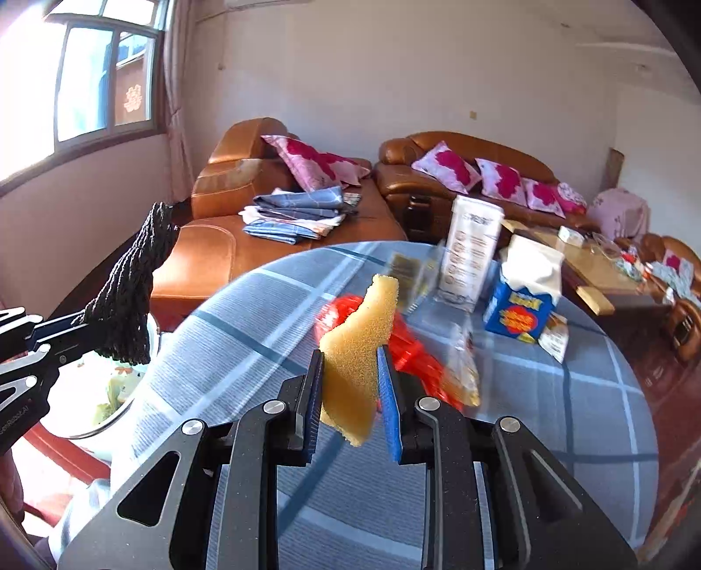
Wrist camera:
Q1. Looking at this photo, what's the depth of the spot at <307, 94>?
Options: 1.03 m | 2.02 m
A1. 2.02 m

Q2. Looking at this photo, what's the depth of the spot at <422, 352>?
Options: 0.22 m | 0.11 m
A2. 0.22 m

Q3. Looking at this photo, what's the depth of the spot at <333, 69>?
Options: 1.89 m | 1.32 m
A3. 1.89 m

